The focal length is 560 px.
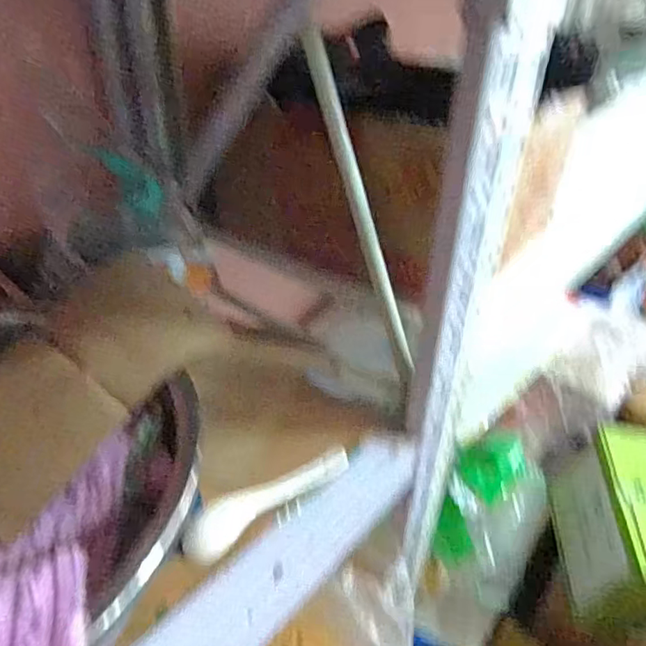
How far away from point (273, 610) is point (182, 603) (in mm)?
73

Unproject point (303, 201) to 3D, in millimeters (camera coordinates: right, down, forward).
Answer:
(-24, -148, 680)

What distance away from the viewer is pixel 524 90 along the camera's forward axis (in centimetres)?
42.4

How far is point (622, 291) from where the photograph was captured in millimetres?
1217

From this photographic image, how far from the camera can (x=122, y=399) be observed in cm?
44.4

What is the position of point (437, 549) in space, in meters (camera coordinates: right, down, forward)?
(0.178, 0.353, 0.867)

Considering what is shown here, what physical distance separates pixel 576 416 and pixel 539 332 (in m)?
0.18

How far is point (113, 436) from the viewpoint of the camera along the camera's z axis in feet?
1.42

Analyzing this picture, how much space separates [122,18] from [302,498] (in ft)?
1.83

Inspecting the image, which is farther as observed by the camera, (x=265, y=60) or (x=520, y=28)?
(x=265, y=60)

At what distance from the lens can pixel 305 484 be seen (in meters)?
0.50

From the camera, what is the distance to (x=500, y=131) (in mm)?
421

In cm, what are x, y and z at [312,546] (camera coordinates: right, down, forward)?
(-0.9, 19.2, 47.7)

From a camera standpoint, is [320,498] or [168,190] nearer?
[320,498]

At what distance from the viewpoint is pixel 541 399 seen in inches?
39.36

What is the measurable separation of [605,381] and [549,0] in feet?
2.44

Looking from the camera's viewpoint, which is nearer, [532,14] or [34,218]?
[532,14]

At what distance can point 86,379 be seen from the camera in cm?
45.9

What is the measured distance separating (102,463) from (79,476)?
2.0 centimetres

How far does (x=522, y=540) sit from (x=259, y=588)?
28.45 inches

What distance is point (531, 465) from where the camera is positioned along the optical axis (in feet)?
3.25

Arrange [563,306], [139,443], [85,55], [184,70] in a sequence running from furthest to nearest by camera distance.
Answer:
1. [563,306]
2. [184,70]
3. [85,55]
4. [139,443]

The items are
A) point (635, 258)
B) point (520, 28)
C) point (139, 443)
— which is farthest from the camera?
point (635, 258)
